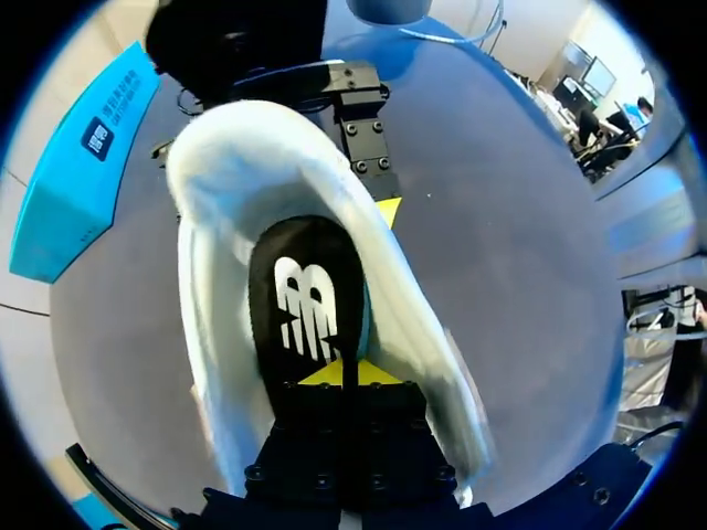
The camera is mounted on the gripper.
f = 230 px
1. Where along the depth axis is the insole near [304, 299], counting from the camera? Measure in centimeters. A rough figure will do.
12 cm
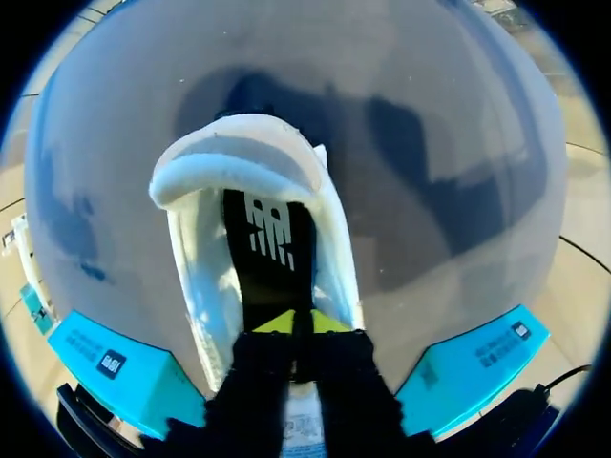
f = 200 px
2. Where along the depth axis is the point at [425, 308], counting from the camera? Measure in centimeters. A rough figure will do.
21 cm
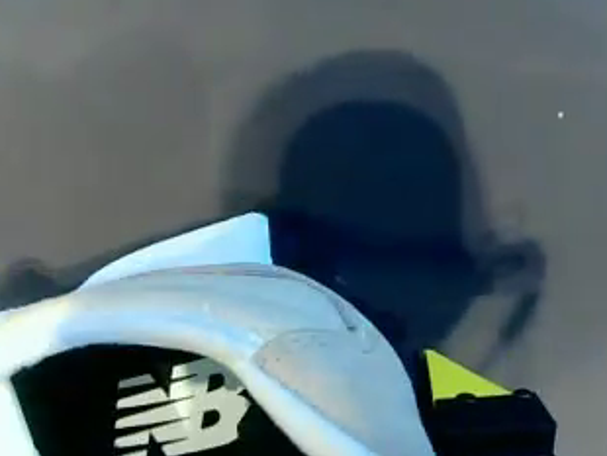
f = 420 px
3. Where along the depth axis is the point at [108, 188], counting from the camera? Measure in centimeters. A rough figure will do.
18 cm
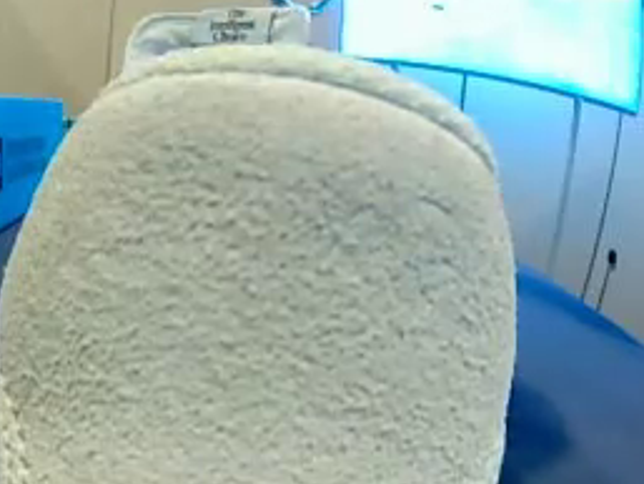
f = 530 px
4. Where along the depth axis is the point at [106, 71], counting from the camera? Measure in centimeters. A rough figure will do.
220 cm
